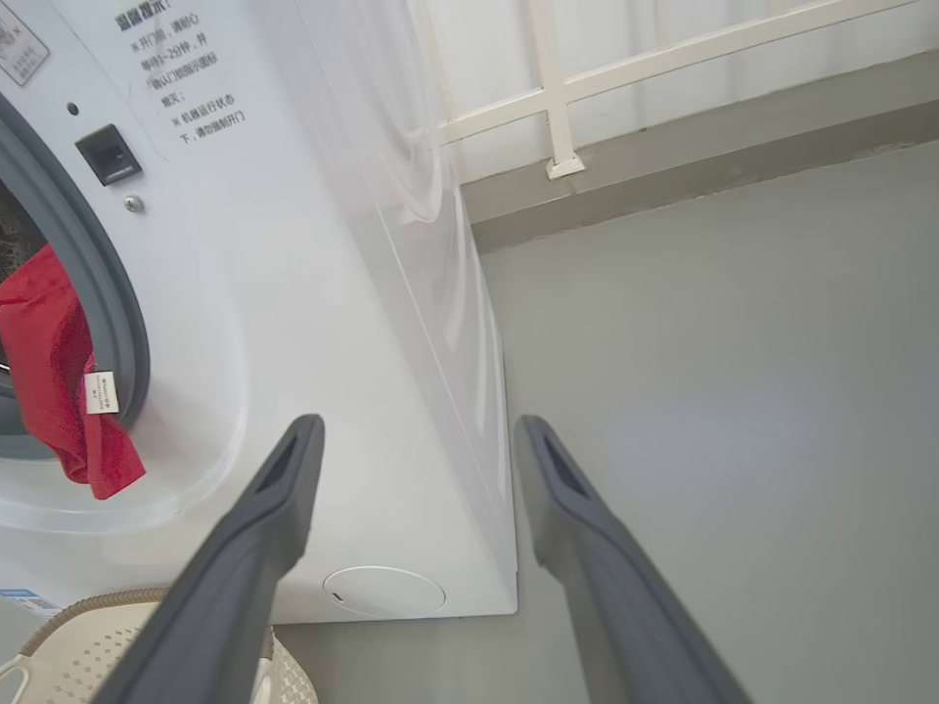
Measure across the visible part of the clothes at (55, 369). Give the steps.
Physical size ≈ 14.8 cm
Endpoints: (17, 270), (105, 499)
Size in pixels = √((105 − 17)² + (499 − 270)²) = 245 px
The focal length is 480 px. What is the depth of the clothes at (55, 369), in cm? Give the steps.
Distance = focal length × physical size ÷ size in pixels = 480 × 14.8 ÷ 245 = 29.0 cm
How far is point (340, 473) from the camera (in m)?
0.281
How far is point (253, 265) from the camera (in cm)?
19.9
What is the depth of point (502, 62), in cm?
74.3
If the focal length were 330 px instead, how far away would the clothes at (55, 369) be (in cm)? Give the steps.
Distance = focal length × physical size ÷ size in pixels = 330 × 14.8 ÷ 245 = 19.9 cm
